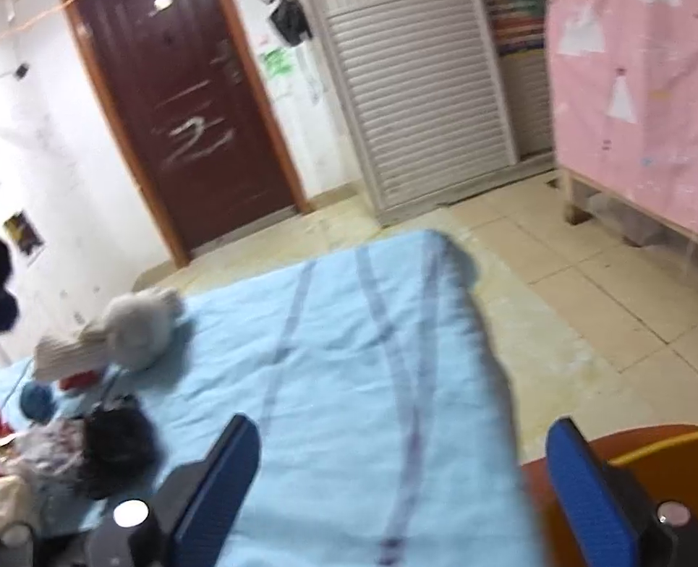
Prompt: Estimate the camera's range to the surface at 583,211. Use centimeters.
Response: 163.2

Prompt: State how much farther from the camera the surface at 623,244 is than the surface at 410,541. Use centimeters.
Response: 129.0

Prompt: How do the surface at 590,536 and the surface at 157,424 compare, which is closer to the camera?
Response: surface at 590,536

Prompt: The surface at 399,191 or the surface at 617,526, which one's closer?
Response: surface at 617,526

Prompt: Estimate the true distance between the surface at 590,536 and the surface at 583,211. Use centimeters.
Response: 183.7

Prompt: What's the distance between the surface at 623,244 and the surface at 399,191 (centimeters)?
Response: 106.6

